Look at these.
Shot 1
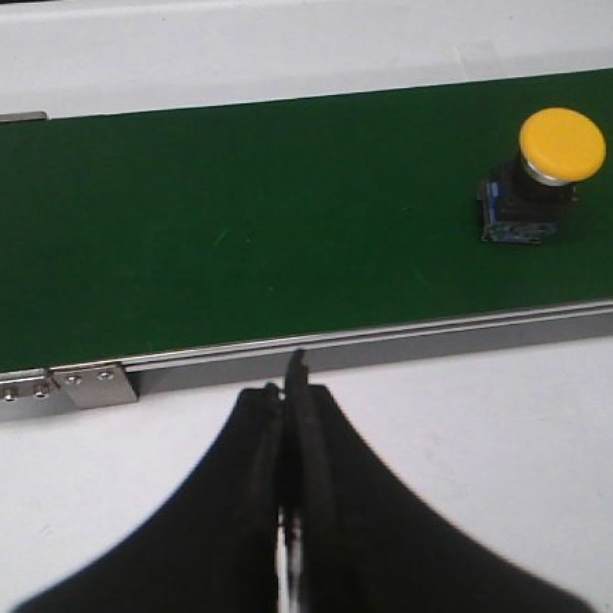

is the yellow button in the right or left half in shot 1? Right.
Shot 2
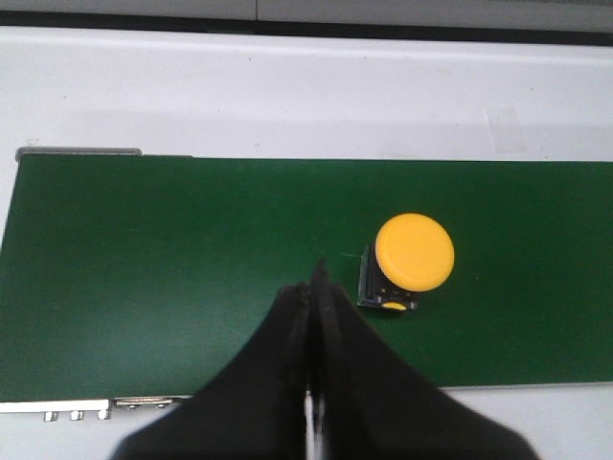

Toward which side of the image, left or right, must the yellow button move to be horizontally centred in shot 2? Left.
